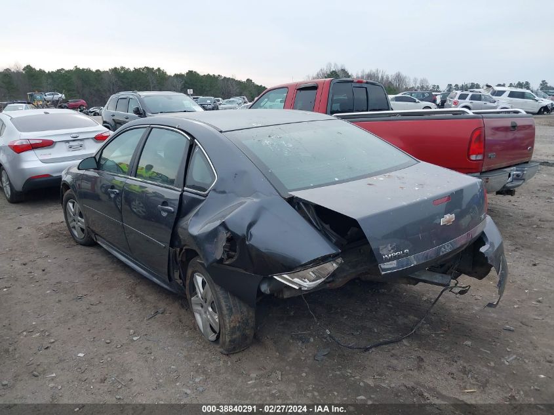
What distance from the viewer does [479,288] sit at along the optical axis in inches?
158

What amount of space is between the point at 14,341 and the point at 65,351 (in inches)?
20.1

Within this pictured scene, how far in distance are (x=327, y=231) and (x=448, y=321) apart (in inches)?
57.9

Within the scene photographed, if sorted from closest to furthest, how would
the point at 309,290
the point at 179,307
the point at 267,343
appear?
the point at 309,290 < the point at 267,343 < the point at 179,307

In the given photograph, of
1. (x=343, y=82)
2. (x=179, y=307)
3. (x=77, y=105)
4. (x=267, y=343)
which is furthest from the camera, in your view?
(x=77, y=105)

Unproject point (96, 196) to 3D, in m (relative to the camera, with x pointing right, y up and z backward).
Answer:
(-1.89, 0.12, -4.42)

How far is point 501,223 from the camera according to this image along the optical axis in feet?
19.1

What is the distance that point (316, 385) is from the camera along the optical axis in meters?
2.68

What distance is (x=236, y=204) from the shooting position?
2.75 m

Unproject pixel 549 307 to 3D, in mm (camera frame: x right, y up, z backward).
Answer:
(2310, -850, -3592)

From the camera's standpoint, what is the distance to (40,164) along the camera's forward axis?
707cm

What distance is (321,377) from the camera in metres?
2.76

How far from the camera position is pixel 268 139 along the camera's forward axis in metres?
3.31

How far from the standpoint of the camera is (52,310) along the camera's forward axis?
3791 millimetres

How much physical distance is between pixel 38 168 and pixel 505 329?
23.1ft

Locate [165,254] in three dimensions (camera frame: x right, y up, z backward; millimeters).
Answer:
(-888, -376, -3379)

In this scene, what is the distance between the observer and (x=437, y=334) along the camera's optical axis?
3.23 m

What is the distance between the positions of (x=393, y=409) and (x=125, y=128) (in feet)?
11.3

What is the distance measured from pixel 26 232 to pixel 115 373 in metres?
3.98

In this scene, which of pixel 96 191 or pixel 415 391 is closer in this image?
pixel 415 391

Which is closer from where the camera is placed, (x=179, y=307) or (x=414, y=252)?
(x=414, y=252)

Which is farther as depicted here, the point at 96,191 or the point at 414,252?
the point at 96,191

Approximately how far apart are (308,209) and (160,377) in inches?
59.1
